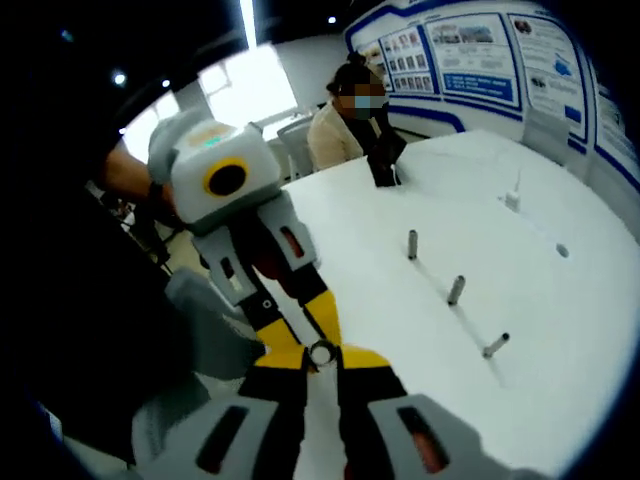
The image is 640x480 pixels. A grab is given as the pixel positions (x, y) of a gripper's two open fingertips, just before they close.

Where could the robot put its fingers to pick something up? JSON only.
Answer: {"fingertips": [[449, 281], [463, 304]]}

